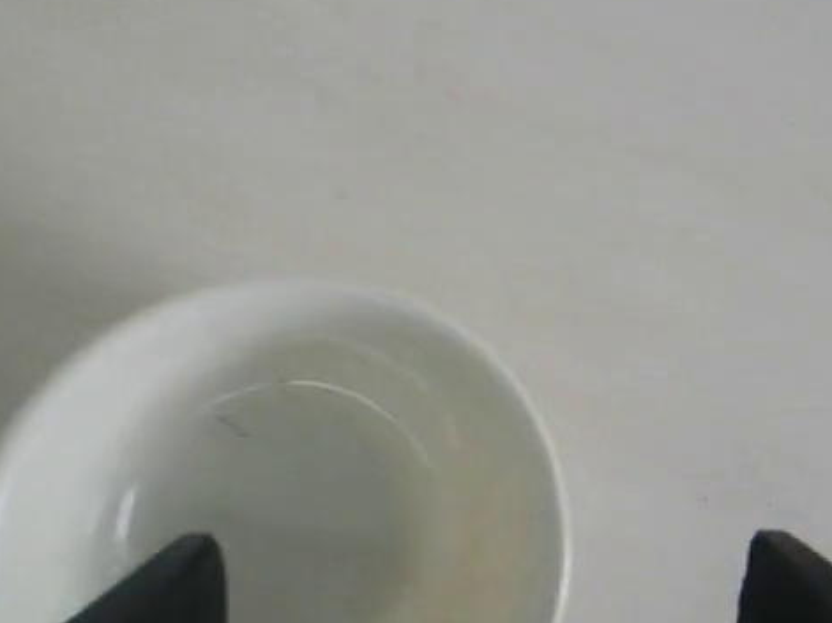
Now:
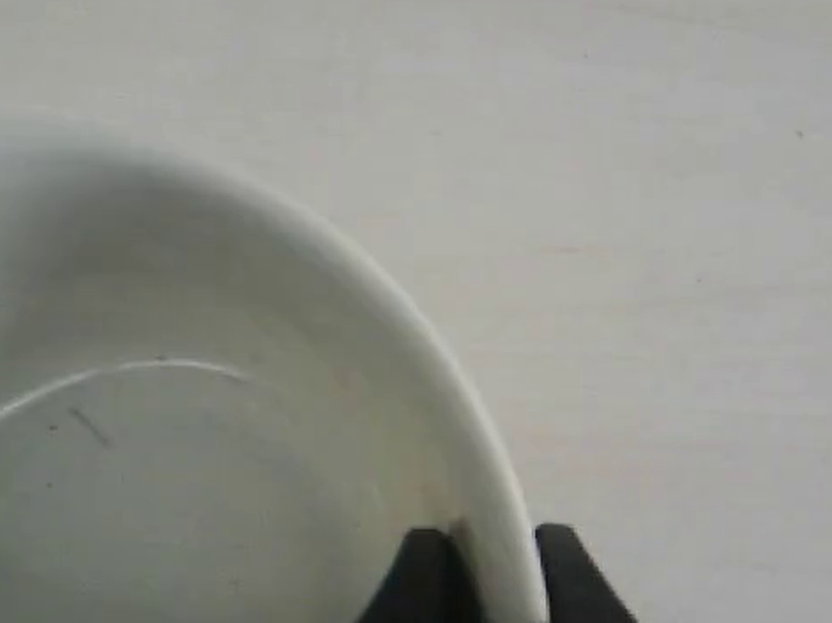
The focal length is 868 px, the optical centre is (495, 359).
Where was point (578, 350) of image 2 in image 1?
[550, 344]
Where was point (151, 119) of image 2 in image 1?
[314, 155]
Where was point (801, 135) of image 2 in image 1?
[693, 240]
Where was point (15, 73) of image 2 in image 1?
[229, 107]
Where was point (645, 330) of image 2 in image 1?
[590, 339]
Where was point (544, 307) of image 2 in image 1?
[535, 316]
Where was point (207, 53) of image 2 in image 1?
[355, 121]
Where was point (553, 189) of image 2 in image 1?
[551, 246]
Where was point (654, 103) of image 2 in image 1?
[615, 205]
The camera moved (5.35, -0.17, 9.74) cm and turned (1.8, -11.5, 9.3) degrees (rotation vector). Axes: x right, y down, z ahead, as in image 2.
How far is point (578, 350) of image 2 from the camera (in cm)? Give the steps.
In image 1: (550, 344)
Lens distortion: small
With the camera's turn undone = (550, 344) rotated by (-1.8, 11.5, -9.3) degrees = (728, 348)
Parallax in x = 728 − 578 = 150 px
Pixels from centre = 728 − 495 = 233 px
Depth = (focal length × move right − pixels from centre × move ahead) / parallax = (868 × 5.35 − 233 × 9.74) / 150 = (4643.8 − 2269.42) / 150 = 2374.38 / 150 = 15.8 cm
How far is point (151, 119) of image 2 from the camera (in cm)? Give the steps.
In image 1: (314, 155)
Lens distortion: small
With the camera's turn undone = (314, 155) rotated by (-1.8, 11.5, -9.3) degrees = (463, 205)
Parallax in x = 463 − 151 = 312 px
Pixels from centre = 463 − 495 = -32 px
Depth = (focal length × move right − pixels from centre × move ahead) / parallax = (868 × 5.35 − (-32) × 9.74) / 312 = (4643.8 − (-311.68)) / 312 = 4955.48 / 312 = 15.9 cm
